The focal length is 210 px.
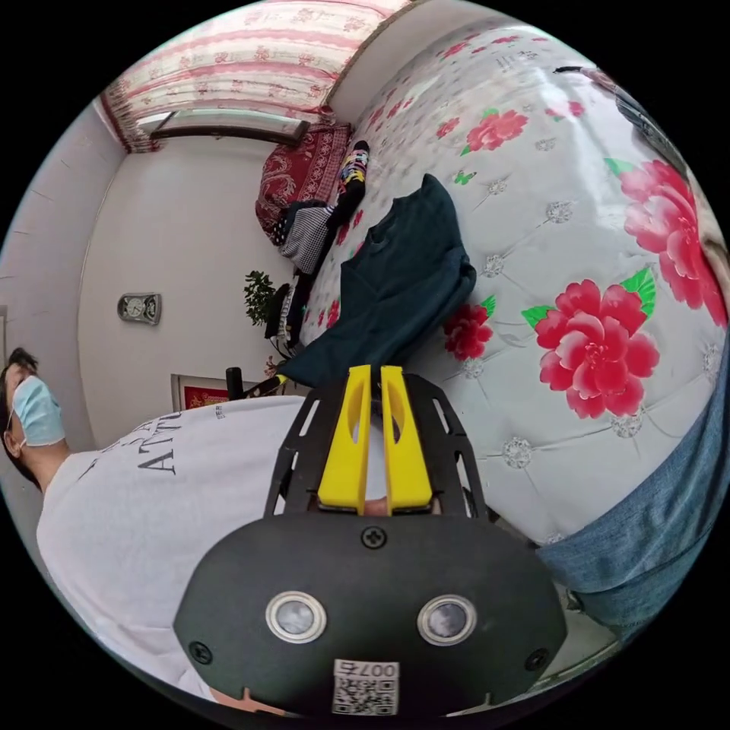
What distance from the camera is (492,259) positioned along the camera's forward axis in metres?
0.216

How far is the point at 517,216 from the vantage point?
7.00 inches

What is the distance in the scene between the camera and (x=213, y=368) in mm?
1662

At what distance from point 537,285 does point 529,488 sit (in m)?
0.203

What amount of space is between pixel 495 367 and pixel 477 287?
10.5 centimetres

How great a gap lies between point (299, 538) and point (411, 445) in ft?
0.158

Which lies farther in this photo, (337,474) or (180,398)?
(180,398)

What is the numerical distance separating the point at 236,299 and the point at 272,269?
414mm

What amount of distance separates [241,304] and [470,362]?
1.955 m

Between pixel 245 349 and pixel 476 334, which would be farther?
pixel 245 349

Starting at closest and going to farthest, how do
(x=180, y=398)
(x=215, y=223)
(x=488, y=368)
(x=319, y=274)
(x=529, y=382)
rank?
(x=529, y=382) < (x=488, y=368) < (x=319, y=274) < (x=215, y=223) < (x=180, y=398)

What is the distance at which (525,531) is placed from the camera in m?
0.143

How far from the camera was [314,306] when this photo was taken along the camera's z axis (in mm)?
1008

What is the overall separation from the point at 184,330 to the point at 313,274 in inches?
54.13

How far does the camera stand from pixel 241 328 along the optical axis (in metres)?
1.696

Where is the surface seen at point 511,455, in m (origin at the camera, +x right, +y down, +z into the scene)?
(0.146, 0.082, 0.175)

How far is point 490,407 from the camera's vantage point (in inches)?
8.20

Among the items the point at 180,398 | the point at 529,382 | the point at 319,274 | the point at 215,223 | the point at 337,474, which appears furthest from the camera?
the point at 180,398

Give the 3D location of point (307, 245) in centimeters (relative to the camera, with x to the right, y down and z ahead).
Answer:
(-28.6, -62.5, 92.5)

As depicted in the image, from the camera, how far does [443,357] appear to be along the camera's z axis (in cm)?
28.1

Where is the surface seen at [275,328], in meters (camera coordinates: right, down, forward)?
(-0.528, -0.262, 1.173)

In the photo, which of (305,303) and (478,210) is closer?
(478,210)

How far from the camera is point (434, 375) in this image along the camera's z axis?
0.291m
